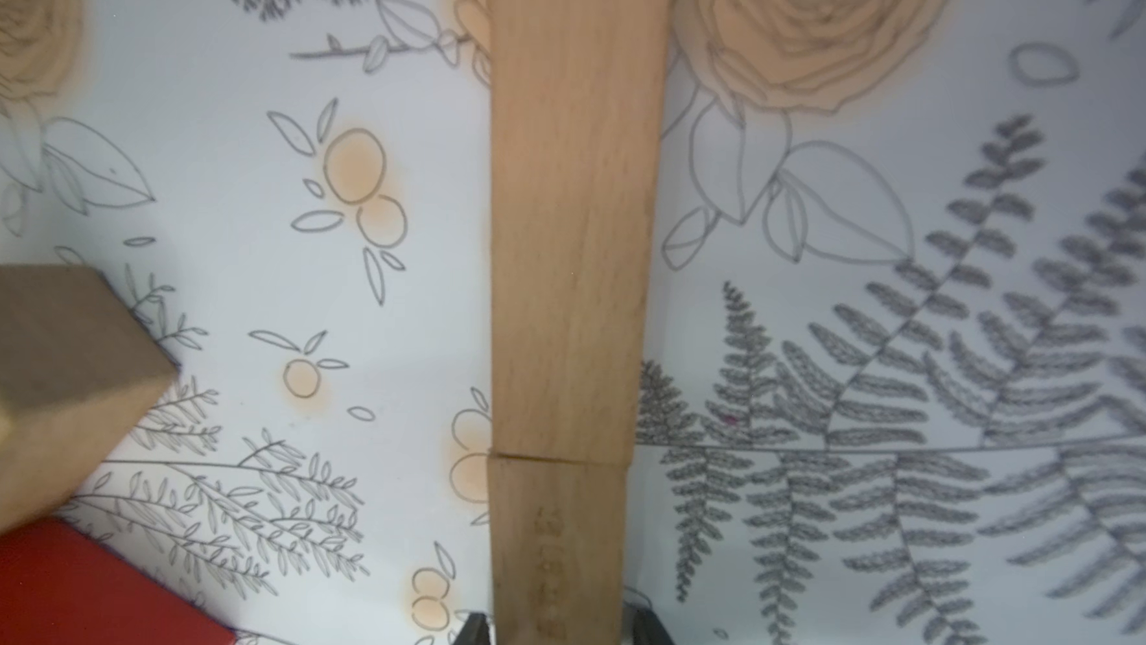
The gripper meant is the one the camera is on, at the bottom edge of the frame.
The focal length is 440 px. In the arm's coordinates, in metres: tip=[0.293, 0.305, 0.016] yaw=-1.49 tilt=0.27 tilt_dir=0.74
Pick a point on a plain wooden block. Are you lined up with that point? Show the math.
Plain wooden block: pixel (50, 372)
Going straight down, the gripper lands at: (558, 635)
Gap right in the picture ≈ -0.091 m
Gap up in the picture ≈ 0.055 m
Picture right, in the arm's axes = (cos(yaw), sin(yaw)) = (cos(-1.49), sin(-1.49)) = (0.081, -0.997)
Picture up, in the arm's axes = (-sin(yaw), cos(yaw)) = (0.997, 0.081)
Move = gap right × picture right + gap up × picture up = -0.091 × (0.081, -0.997) + 0.055 × (0.997, 0.081) = (0.047, 0.095) m
Goal = tip + move = (0.293, 0.305) + (0.047, 0.095) = (0.340, 0.400) m
Distance to move = √(0.047² + 0.095²) = 0.106 m
Lined up (within 0.02 m)? 0.106 ≥ 0.02, so no
